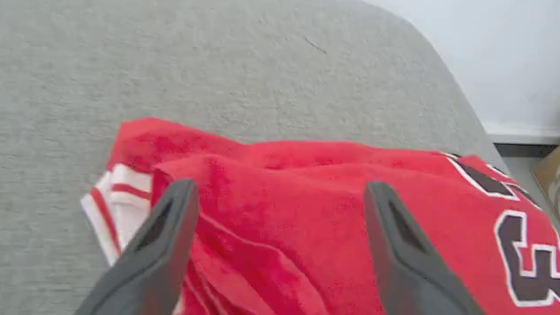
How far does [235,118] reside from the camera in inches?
9.35

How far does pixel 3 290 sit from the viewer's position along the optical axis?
0.520 ft

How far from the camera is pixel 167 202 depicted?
9.5 cm

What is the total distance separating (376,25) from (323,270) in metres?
0.260

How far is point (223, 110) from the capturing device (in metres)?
0.239

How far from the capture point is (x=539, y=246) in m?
0.204

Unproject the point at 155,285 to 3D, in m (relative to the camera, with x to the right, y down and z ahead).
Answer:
(-0.023, 0.023, 0.080)

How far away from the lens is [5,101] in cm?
20.9

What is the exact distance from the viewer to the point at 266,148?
202 millimetres

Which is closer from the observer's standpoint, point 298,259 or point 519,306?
point 298,259

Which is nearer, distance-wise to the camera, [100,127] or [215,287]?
[215,287]

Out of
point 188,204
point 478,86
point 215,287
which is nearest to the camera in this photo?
point 188,204

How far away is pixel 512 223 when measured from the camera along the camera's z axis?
0.197 metres

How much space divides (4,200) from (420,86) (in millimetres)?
262

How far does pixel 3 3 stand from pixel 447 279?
29.2 centimetres

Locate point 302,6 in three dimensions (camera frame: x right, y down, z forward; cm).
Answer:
(1.7, -11.9, 33.8)
